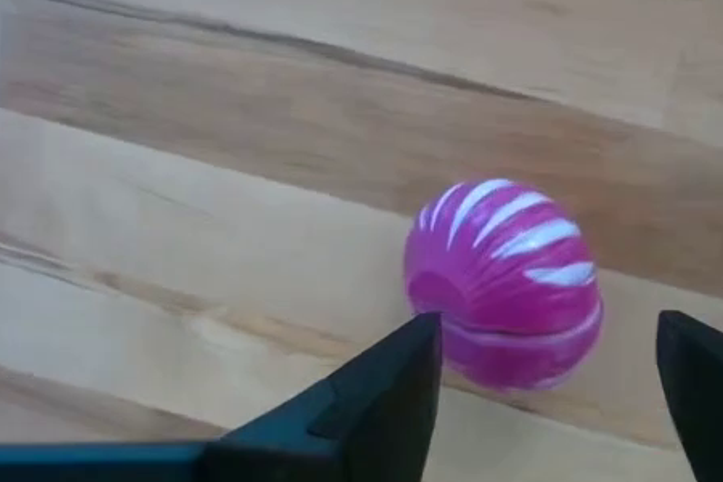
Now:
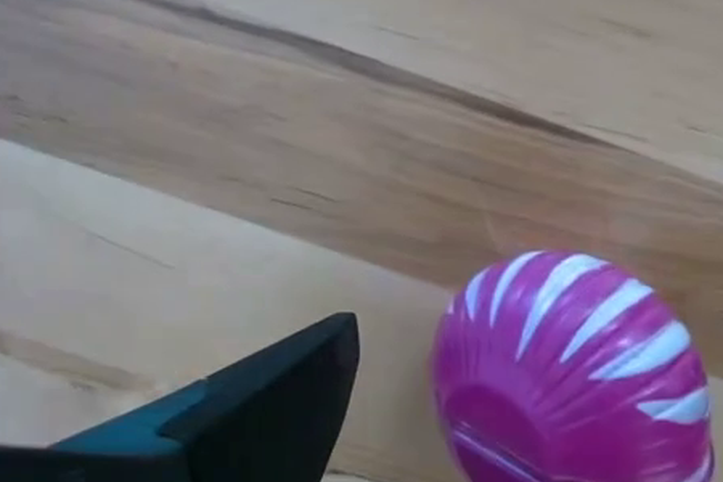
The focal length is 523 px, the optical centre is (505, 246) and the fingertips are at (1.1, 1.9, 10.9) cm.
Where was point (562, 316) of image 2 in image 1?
[475, 218]
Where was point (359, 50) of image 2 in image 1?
[341, 45]
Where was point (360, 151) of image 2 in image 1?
[349, 121]
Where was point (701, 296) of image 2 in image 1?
[623, 211]
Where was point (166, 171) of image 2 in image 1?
[210, 147]
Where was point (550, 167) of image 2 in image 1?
[492, 121]
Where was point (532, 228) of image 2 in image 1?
[481, 169]
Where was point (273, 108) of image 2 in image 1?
[283, 94]
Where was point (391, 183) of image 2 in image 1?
[373, 144]
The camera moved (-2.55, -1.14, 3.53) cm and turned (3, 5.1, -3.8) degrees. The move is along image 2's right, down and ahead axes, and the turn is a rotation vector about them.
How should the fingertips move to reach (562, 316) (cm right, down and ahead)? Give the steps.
Same point in image 1: (475, 218)
Lens distortion: small
With the camera's turn undone = (475, 218) rotated by (-3, -5.1, 3.8) degrees = (429, 242)
Disparity in x = 429 − 562 = -133 px
Pixels from centre = 429 − 505 = -76 px
Depth = (focal length × move right − pixels from centre × move ahead) ÷ disparity = (523 × (-2.55) − (-76) × 3.53) ÷ (-133) = (-1333.65 − (-268.28)) ÷ (-133) = -1065.37 ÷ (-133) = 8.0 cm
Right of the camera = (x − centre x) × depth ÷ focal length = (562 − 505) × 8.0 ÷ 523 = 0.9 cm
Down from the camera = (y − centre y) × depth ÷ focal length = (316 − 246) × 8.0 ÷ 523 = 1.1 cm
From the fingertips = (right, down, depth) − fingertips = (0.9, 1.1, 8.0) − (1.1, 1.9, 10.9) = (-0.2, -0.8, -2.9) cm
Would closing now pinch that exact spot? maybe
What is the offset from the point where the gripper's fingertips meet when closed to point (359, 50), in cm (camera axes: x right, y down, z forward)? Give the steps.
Same point in image 1: (341, 45)
Lens distortion: small
With the camera's turn undone = (341, 45) rotated by (-3, -5.1, 3.8) degrees = (305, 58)
Disparity in x = 305 − 359 = -54 px
Pixels from centre = 305 − 505 = -200 px
Depth = (focal length × move right − pixels from centre × move ahead) ÷ disparity = (523 × (-2.55) − (-200) × 3.53) ÷ (-54) = (-1333.65 − (-706)) ÷ (-54) = -627.65 ÷ (-54) = 11.6 cm
Right of the camera = (x − centre x) × depth ÷ focal length = (359 − 505) × 11.6 ÷ 523 = -3.2 cm
Down from the camera = (y − centre y) × depth ÷ focal length = (50 − 246) × 11.6 ÷ 523 = -4.3 cm
From the fingertips = (right, down, depth) − fingertips = (-3.2, -4.3, 11.6) − (1.1, 1.9, 10.9) = (-4.3, -6.2, 0.7) cm
Would closing now pinch that exact spot? no
